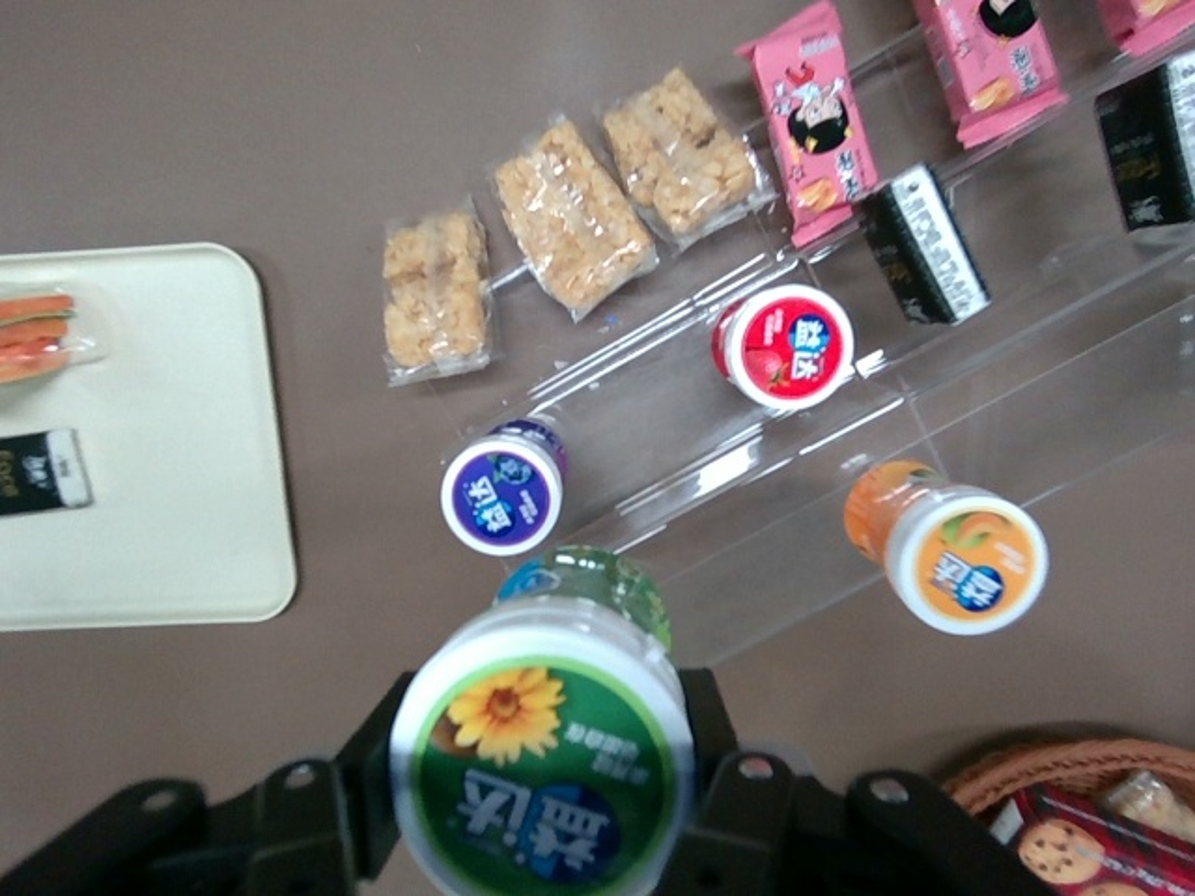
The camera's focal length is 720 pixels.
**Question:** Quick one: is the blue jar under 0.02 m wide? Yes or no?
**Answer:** no

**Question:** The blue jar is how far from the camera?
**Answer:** 0.329 m

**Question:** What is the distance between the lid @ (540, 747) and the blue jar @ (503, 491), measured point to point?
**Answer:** 0.215 m

